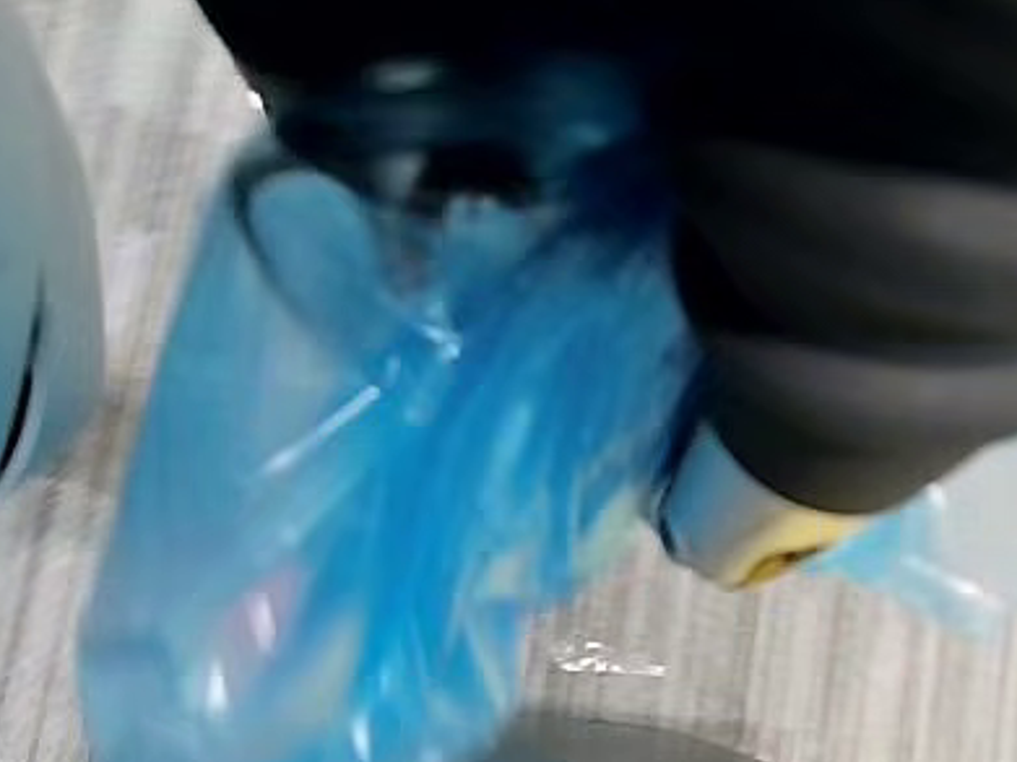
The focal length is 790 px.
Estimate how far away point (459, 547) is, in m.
0.100
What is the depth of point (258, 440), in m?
0.093
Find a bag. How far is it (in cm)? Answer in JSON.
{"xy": [360, 550], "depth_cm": 9.8}
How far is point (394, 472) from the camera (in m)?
0.095
